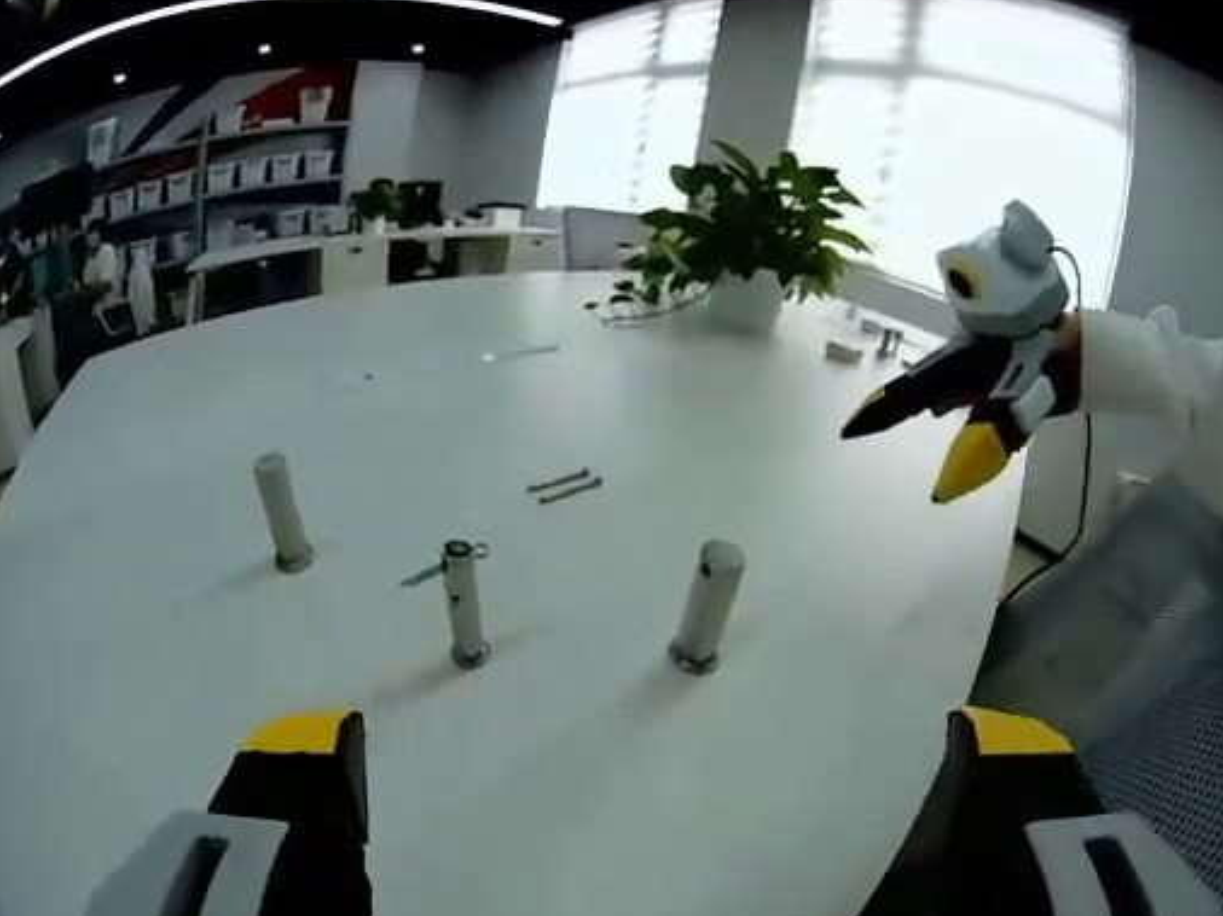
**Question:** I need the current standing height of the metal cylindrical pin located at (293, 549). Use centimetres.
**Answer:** 6.4 cm

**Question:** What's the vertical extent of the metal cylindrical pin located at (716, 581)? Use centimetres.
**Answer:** 6.6 cm

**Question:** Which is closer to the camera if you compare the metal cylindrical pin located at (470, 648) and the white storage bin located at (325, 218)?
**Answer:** The metal cylindrical pin

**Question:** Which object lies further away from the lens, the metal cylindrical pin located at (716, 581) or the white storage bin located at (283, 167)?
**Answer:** The white storage bin

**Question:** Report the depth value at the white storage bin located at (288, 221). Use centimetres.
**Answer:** 343.4 cm

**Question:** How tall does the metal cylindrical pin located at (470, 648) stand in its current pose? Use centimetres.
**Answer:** 6.4 cm

